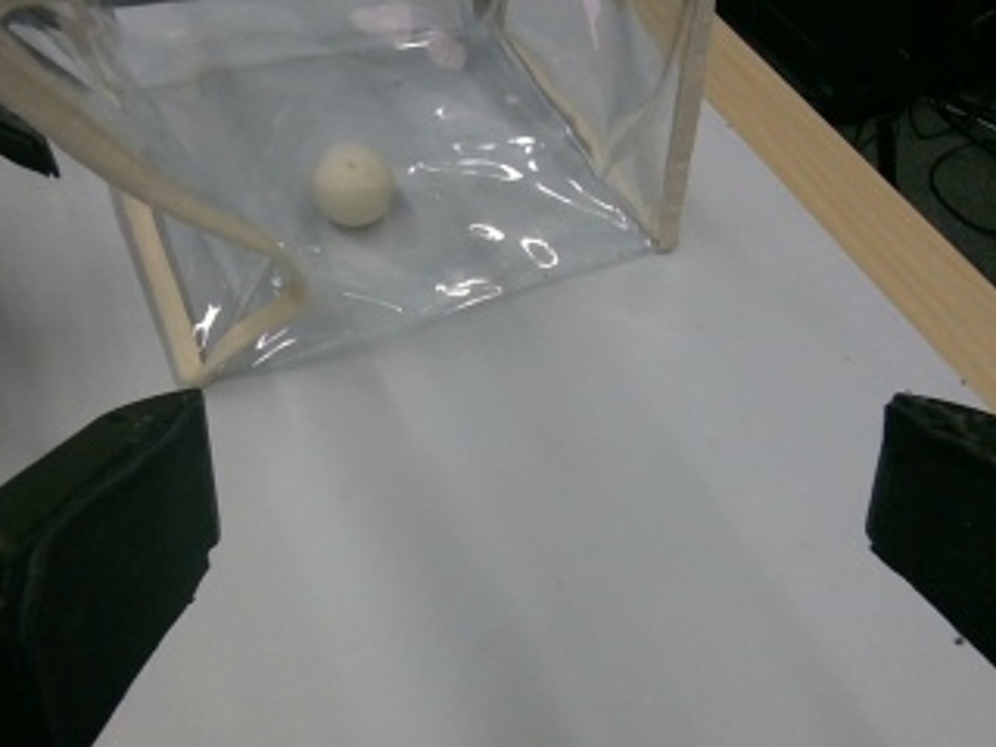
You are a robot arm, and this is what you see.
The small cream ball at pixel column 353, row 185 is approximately 3.7 centimetres in width.
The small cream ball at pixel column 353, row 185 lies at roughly 32.2 centimetres from the camera.
